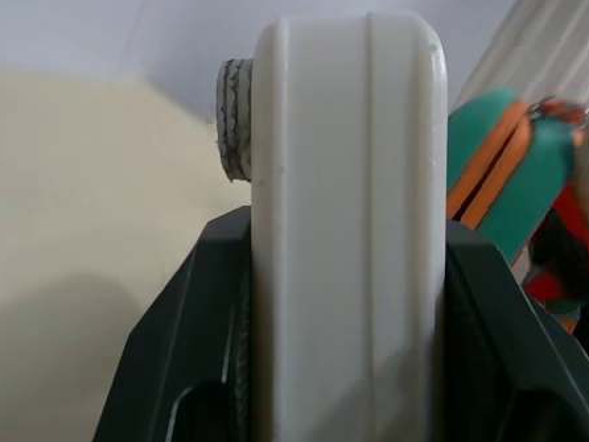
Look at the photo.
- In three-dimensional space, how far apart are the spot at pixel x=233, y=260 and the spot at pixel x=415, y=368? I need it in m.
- Roughly 0.028 m
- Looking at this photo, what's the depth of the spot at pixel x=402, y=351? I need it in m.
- Roughly 0.068 m
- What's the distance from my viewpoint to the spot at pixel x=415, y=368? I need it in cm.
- Roughly 6.8 cm
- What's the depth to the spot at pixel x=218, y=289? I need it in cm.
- Roughly 6.7 cm
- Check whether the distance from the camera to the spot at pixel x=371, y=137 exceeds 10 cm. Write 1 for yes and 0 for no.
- 0
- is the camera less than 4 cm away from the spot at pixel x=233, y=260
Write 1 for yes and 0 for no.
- 0
